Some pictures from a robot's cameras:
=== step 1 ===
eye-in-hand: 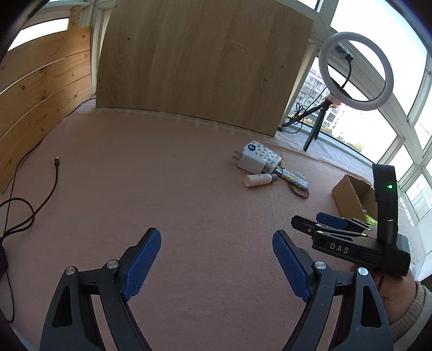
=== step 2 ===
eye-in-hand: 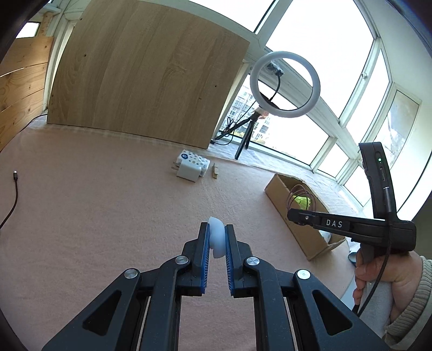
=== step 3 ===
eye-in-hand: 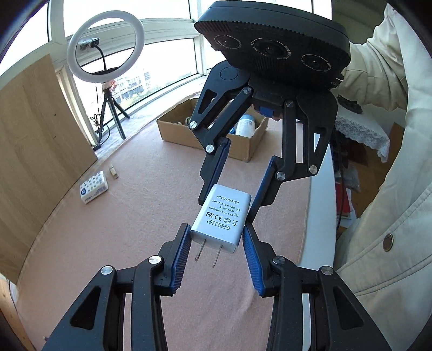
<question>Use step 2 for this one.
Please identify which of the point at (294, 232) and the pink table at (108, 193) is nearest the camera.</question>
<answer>pink table at (108, 193)</answer>
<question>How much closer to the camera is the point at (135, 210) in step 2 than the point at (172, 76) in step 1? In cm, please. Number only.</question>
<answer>10.6</answer>
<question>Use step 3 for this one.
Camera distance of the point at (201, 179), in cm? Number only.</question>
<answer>32.3</answer>
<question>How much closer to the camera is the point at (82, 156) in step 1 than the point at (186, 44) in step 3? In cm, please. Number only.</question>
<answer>57.8</answer>
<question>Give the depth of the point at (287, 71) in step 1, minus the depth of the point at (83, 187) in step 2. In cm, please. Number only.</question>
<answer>12.6</answer>
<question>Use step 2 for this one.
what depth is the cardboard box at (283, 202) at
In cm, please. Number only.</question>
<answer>41.7</answer>
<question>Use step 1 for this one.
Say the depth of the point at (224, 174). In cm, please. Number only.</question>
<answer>29.8</answer>
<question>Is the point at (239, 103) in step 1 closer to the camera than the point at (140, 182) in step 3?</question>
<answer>No</answer>
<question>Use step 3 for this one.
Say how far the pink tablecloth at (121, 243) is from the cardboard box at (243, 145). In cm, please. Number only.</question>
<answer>29.8</answer>
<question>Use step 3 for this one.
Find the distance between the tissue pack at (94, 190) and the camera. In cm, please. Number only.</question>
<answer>29.6</answer>
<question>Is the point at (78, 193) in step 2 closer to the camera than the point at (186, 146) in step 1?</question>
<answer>Yes</answer>
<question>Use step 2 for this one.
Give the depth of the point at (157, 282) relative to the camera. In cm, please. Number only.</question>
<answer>5.7</answer>
